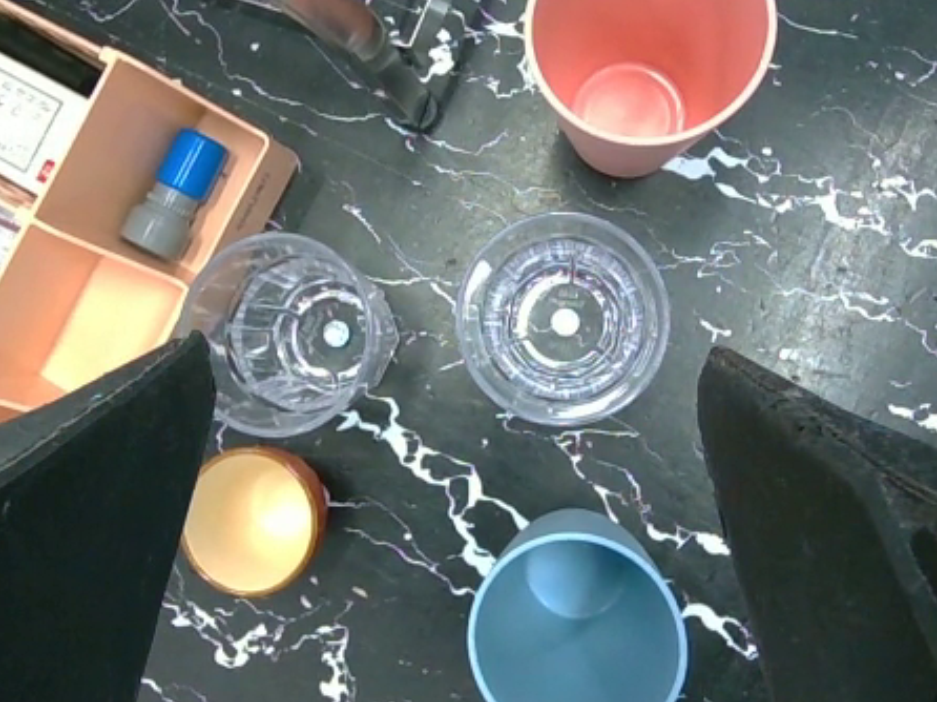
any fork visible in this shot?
no, no fork

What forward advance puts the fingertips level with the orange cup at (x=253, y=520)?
About 6.6 cm along the axis.

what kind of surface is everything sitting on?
It's a black marble-look surface with white veins.

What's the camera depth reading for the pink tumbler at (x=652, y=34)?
It's about 37.9 cm away.

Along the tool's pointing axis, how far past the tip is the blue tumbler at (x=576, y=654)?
Estimated 1.8 cm.

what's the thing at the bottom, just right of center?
a blue cup

